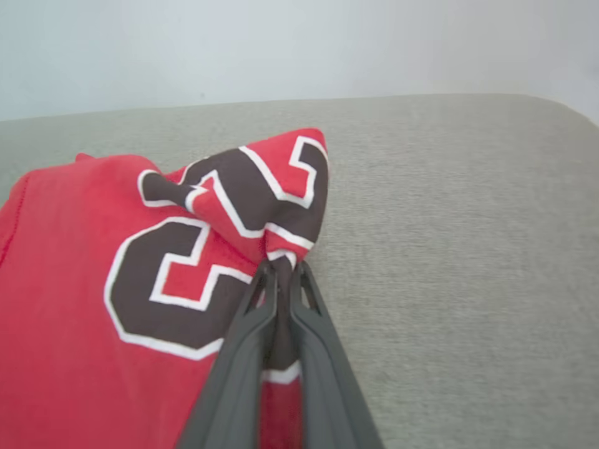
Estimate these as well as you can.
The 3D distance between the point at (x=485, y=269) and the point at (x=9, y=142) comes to 44.4 cm.
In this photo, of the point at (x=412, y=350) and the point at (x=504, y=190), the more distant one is the point at (x=504, y=190).
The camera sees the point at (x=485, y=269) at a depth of 17.2 cm.
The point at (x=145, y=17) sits 49.0 cm from the camera.
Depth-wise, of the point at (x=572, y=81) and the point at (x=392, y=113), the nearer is the point at (x=392, y=113).
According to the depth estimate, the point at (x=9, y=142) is 30.1 cm from the camera.
